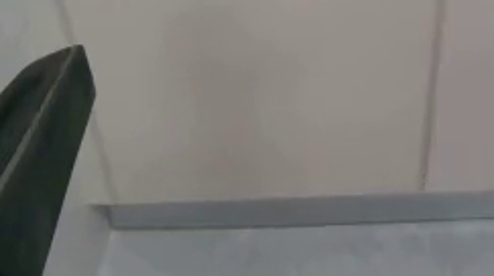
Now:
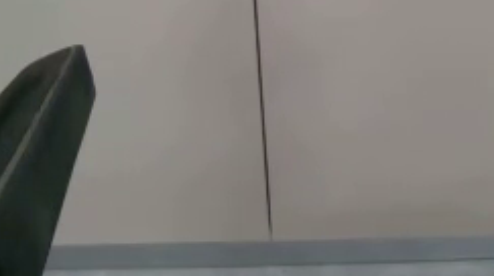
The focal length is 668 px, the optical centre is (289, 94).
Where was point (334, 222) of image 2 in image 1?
[482, 175]
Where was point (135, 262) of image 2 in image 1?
[279, 221]
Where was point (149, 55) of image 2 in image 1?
[340, 12]
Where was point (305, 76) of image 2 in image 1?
[480, 31]
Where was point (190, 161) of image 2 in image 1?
[359, 116]
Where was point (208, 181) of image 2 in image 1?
[372, 136]
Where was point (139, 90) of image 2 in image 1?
[324, 46]
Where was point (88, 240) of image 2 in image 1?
[250, 196]
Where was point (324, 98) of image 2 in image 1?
[493, 53]
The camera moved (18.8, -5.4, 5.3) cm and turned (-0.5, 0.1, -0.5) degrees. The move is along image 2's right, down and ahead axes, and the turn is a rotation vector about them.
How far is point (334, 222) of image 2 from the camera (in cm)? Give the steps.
Match in image 1: (482, 175)
Lens distortion: small
Corrected for the turn = (482, 175) rotated by (0.5, -0.1, 0.5) degrees = (480, 171)
Parallax in x = 480 - 334 = 146 px
Pixels from centre = 480 - 289 = 191 px
Depth = (focal length · move right - pixels from centre · move ahead) / parallax = (668 · 18.8 - 191 · 5.3) / 146 = (12558.4 - 1012.3) / 146 = 11546.1 / 146 = 79.1 cm
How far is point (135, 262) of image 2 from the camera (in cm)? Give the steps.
Match in image 1: (279, 221)
Lens distortion: small
Corrected for the turn = (279, 221) rotated by (0.5, -0.1, 0.5) degrees = (277, 215)
Parallax in x = 277 - 135 = 142 px
Pixels from centre = 277 - 289 = -12 px
Depth = (focal length · move right - pixels from centre · move ahead) / parallax = (668 · 18.8 - (-12) · 5.3) / 142 = (12558.4 - (-63.6)) / 142 = 12622 / 142 = 88.9 cm
